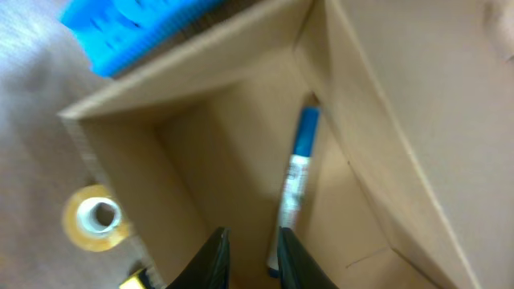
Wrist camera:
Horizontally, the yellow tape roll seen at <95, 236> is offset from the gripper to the left.
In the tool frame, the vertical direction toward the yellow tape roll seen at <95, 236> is down.
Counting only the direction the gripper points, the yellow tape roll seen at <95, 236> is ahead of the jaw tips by 3.4 in.
